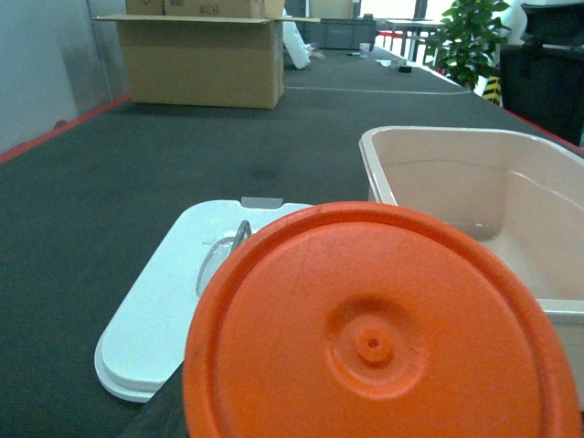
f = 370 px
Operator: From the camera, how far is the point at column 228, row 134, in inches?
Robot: 37.2 inches
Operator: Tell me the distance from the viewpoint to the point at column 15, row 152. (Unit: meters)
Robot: 0.836 meters
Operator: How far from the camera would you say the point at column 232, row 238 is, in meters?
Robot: 0.498 meters
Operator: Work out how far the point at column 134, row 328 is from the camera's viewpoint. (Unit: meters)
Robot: 0.369 meters
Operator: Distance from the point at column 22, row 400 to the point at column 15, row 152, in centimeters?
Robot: 71.8 centimeters
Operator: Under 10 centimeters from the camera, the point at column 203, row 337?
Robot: Yes
